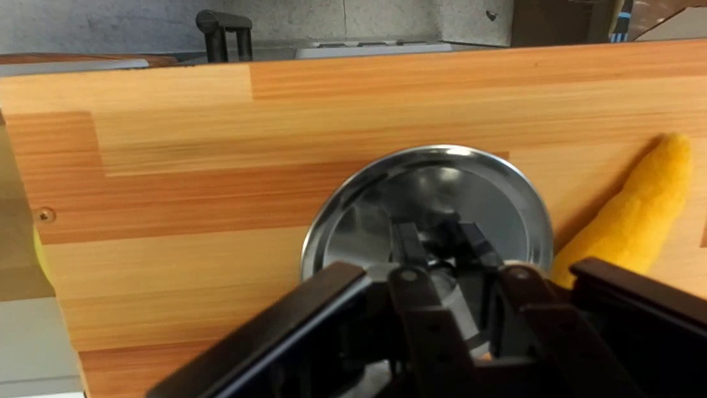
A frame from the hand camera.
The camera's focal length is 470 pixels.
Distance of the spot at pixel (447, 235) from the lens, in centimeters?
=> 18.7 centimeters
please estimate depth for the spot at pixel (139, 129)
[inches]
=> 8.3 inches
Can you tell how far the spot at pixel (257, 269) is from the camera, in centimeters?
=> 23.5 centimeters
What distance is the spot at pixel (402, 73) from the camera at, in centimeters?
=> 21.1 centimeters
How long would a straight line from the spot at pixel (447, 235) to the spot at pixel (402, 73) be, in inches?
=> 3.0 inches
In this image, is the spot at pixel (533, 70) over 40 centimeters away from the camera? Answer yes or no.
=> no
